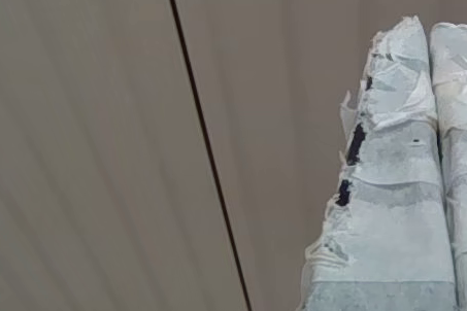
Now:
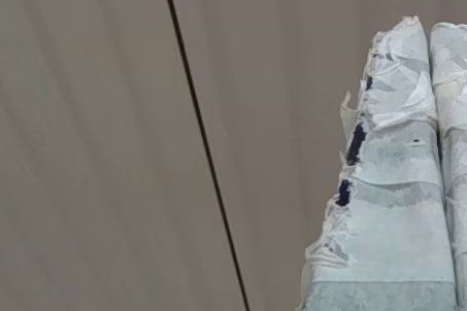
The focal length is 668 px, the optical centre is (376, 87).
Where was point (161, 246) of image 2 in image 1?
[112, 92]
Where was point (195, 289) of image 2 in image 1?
[160, 162]
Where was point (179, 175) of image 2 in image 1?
out of view
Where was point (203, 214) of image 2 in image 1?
[163, 37]
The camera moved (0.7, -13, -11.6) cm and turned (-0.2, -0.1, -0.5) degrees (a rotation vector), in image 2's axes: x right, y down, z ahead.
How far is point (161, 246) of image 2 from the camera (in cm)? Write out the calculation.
In image 1: (112, 92)
Lens distortion: small
With the camera's turn undone = (112, 92) rotated by (0.2, 0.1, 0.5) degrees = (113, 87)
Parallax in y = 87 - 246 = -159 px
Pixels from centre = 87 - 87 = 0 px
Depth = (focal length * move down - pixels from centre * move ahead) / parallax = (668 * (-13) - 0 * (-11.6)) / (-159) = (-8684 - 0) / (-159) = -8684 / (-159) = 54.6 cm
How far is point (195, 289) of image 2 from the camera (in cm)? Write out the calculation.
In image 1: (160, 162)
Lens distortion: small
With the camera's turn undone = (160, 162) rotated by (0.2, 0.1, 0.5) degrees = (161, 158)
Parallax in y = 158 - 289 = -131 px
Pixels from centre = 158 - 87 = 71 px
Depth = (focal length * move down - pixels from centre * move ahead) / parallax = (668 * (-13) - 71 * (-11.6)) / (-131) = (-8684 - (-823.6)) / (-131) = -7860.4 / (-131) = 60.0 cm
